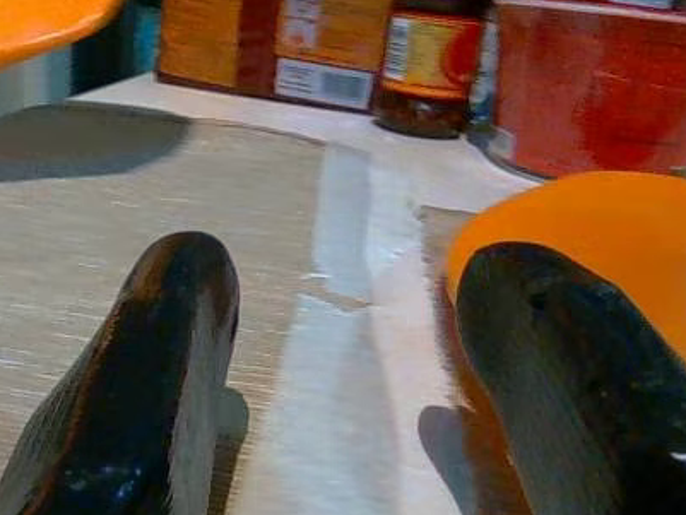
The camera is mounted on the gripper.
The depth of the spot at pixel x=288, y=423 is 13.1 cm.
The depth of the spot at pixel x=433, y=242 is 24.4 cm.
The depth of the spot at pixel x=38, y=48 is 21.3 cm.
The depth of the spot at pixel x=194, y=57 is 47.8 cm.
The depth of the spot at pixel x=474, y=180 is 33.9 cm.
